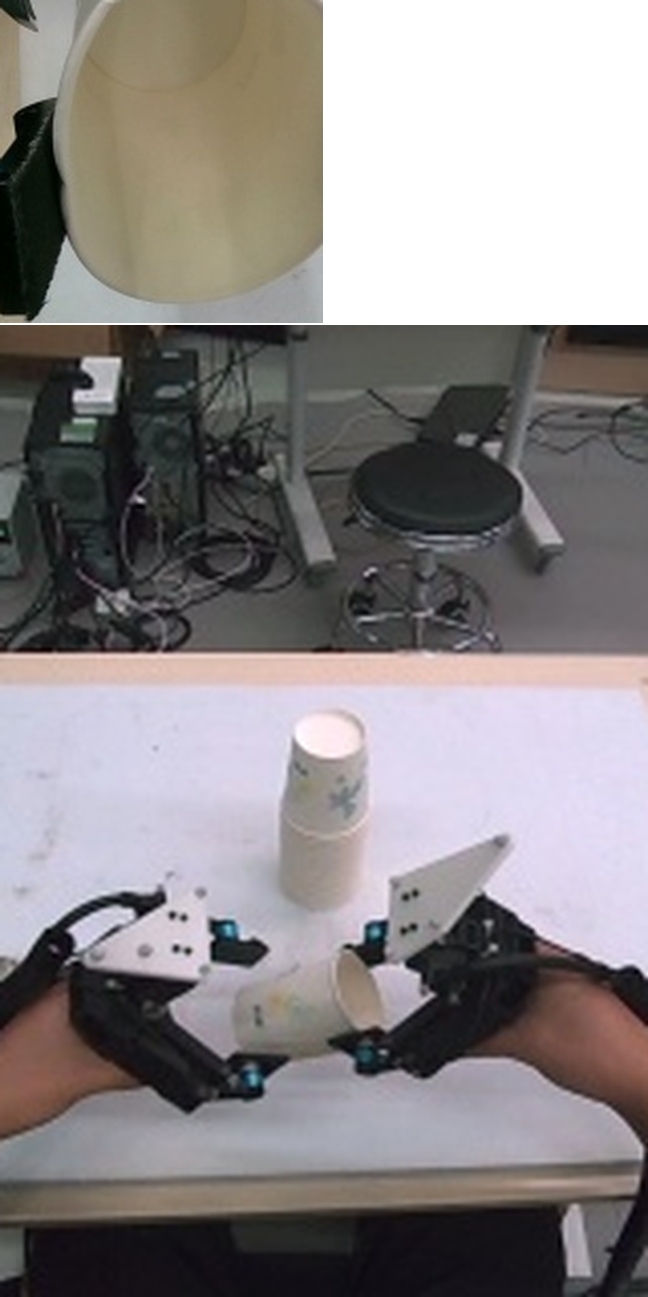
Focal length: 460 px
closer to camera: the spot at (54, 56) or the cup at (211, 113)? Answer in JSON.
Answer: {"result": "cup at (211, 113)"}
closer to camera: the spot at (287, 277) or the spot at (186, 243)? Answer in JSON.
Answer: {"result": "spot at (186, 243)"}
closer to camera: the spot at (313, 141) or the spot at (238, 164)? Answer in JSON.
Answer: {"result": "spot at (313, 141)"}
How far away does the spot at (232, 101) sit from the point where this was shot (meters)? Answer in JSON.
Answer: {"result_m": 0.138}
How far back from the lens is the spot at (241, 5) (meters)? Answer in JSON.
Answer: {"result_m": 0.133}
Estimate the real-world distance between the spot at (54, 56) and the cup at (211, 113). Answer in meters. Answer in JSON.
Answer: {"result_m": 0.137}
